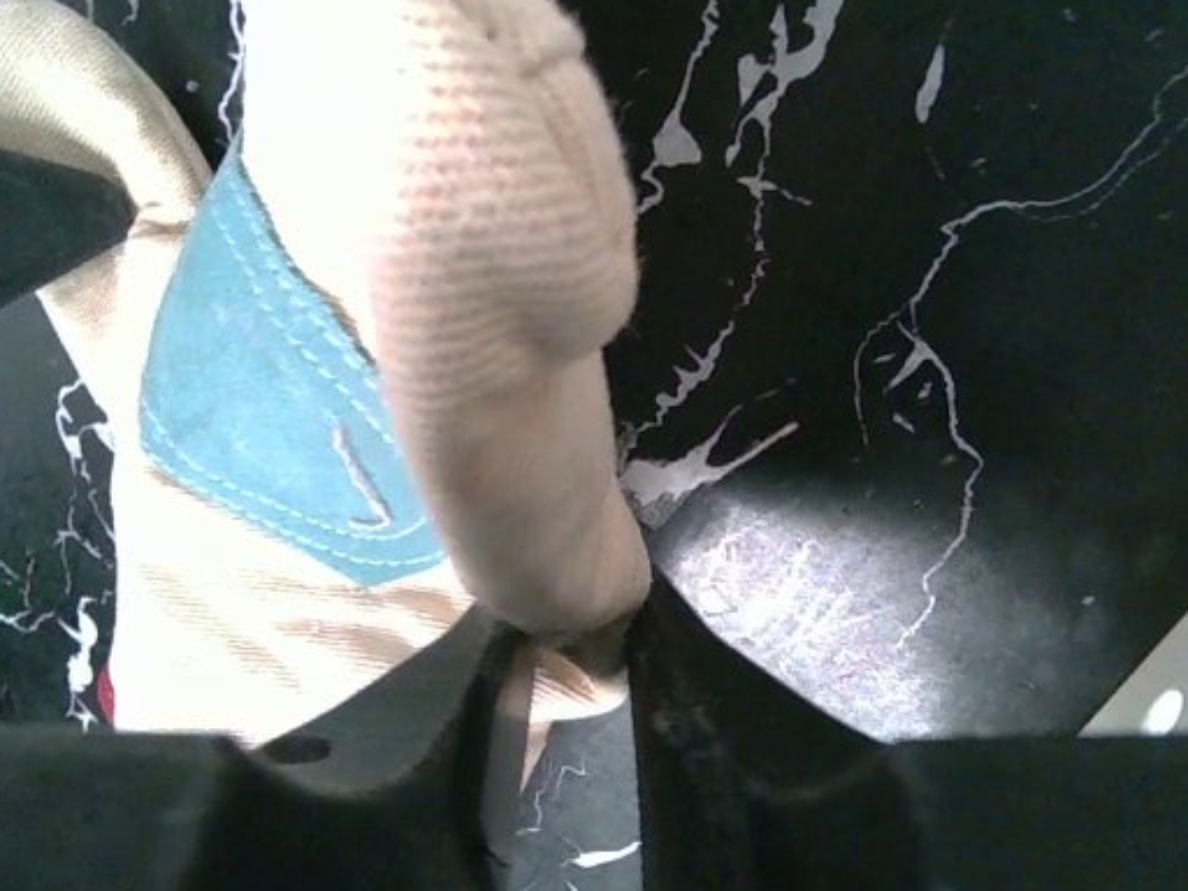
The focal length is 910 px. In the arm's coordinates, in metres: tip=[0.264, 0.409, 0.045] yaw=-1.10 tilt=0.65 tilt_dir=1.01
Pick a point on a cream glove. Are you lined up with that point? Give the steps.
Cream glove: at (337, 349)
Going straight down, the gripper lands at: (639, 523)
Offset right in the image: about -0.036 m
Offset up in the image: about 0.038 m
Image right, in the arm's axes = (cos(yaw), sin(yaw)) = (cos(-1.10), sin(-1.10)) = (0.454, -0.891)
Image up, in the arm's axes = (-sin(yaw), cos(yaw)) = (0.891, 0.454)
Move = offset right * image right + offset up * image up = -0.036 * (0.454, -0.891) + 0.038 * (0.891, 0.454) = (0.018, 0.049) m
Goal = tip + move = (0.264, 0.409) + (0.018, 0.049) = (0.282, 0.458) m
Length of the move = sqrt(0.018^2 + 0.049^2) = 0.052 m
Lined up (within 0.02 m)? 0.052 >= 0.02, so no
